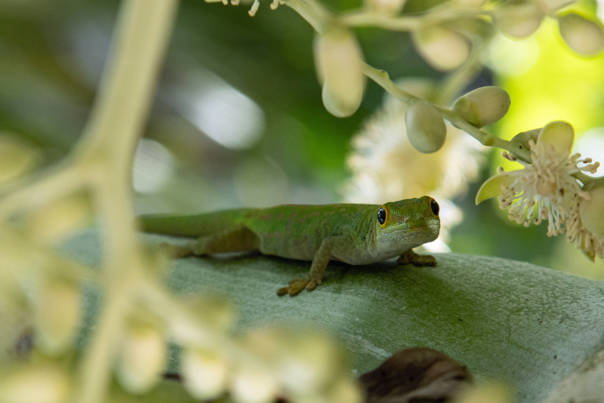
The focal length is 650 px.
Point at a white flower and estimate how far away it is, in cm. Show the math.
Location: (410, 166)
Edge pixels: (355, 134), (464, 191)
Size in the image = √((464 − 355)² + (191 − 134)²) = 123 px
Actual size ≈ 3.0 cm
Distance = focal length × actual size / size in the image = 650 × 3.0 / 123 = 15.9 cm
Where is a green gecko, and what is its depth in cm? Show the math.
Location: (308, 234)
Edge pixels: (144, 230), (439, 230)
Size in the image = 439 − 144 = 295 px
Actual size ≈ 6.6 cm
Distance = focal length × actual size / size in the image = 650 × 6.6 / 295 = 14.5 cm
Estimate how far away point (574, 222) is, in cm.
9.1
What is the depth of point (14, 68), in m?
0.211
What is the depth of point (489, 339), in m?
0.094
